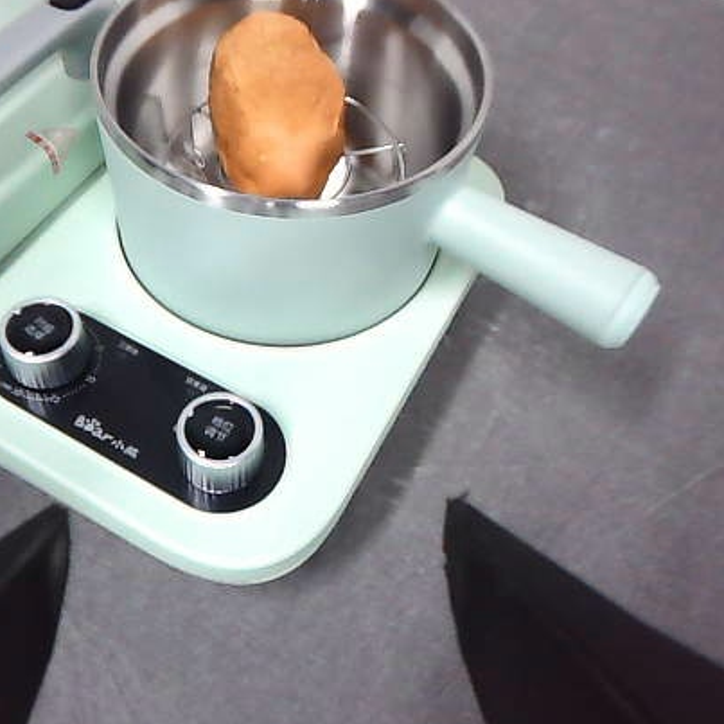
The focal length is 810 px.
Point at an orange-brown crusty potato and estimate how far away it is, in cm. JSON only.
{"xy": [277, 103], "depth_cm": 30.8}
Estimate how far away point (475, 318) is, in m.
0.430
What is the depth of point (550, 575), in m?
0.096
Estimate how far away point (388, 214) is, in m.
0.292
